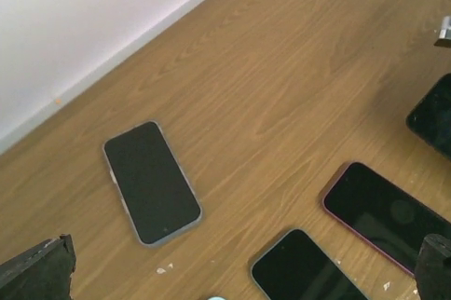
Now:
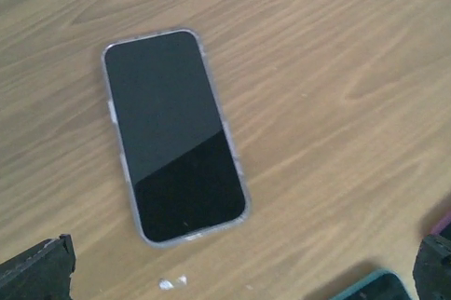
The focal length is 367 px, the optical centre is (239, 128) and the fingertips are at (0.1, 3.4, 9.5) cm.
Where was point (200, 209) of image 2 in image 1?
[173, 219]
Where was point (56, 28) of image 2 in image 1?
[73, 140]
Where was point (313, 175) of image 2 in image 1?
[243, 185]
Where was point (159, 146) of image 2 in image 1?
[143, 189]
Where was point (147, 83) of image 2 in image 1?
[131, 156]
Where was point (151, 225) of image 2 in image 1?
[145, 235]
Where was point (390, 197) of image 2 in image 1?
[295, 186]
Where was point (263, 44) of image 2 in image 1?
[198, 116]
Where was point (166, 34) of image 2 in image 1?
[138, 126]
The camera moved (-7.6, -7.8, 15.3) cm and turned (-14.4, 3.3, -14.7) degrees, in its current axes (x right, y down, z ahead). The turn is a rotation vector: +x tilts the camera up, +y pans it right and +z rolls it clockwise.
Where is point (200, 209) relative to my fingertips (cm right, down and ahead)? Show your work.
Same point in image 1: (173, 219)
Lens distortion: small
With the camera's turn undone = (173, 219) rotated by (14.4, -3.3, 14.7) degrees = (144, 104)
Shift in y = 104 - 209 = -105 px
Pixels from centre = 104 - 128 = -24 px
Depth = (focal length * move down - pixels from centre * move ahead) / shift = (367 * (-7.8) - (-24) * 15.3) / (-105) = (-2862.6 - (-367.2)) / (-105) = -2495.4 / (-105) = 23.8 cm
Right of the camera = (x - centre x) * depth / focal length = (200 - 239) * 23.8 / 367 = -2.5 cm
Down from the camera = (y - centre y) * depth / focal length = (209 - 128) * 23.8 / 367 = 5.3 cm
From the fingertips = (right, down, depth) - fingertips = (-2.5, 5.3, 23.8) - (0.1, 3.4, 9.5) = (-2.6, 1.9, 14.3) cm
Would the fingertips close on that exact spot? no
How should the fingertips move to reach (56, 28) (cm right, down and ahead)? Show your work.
Same point in image 1: (73, 140)
Lens distortion: small
With the camera's turn undone = (73, 140) rotated by (14.4, -3.3, 14.7) degrees = (55, -3)
Shift in y = -3 - 28 = -31 px
Pixels from centre = -3 - 128 = -131 px
Depth = (focal length * move down - pixels from centre * move ahead) / shift = (367 * (-7.8) - (-131) * 15.3) / (-31) = (-2862.6 - (-2004.3)) / (-31) = -858.3 / (-31) = 27.7 cm
Right of the camera ≈ -13.9 cm
Down from the camera ≈ -7.7 cm
From the fingertips = (right, down, depth) - fingertips = (-13.9, -7.7, 27.7) - (0.1, 3.4, 9.5) = (-14.0, -11.1, 18.2) cm
Would the fingertips close on that exact spot? no
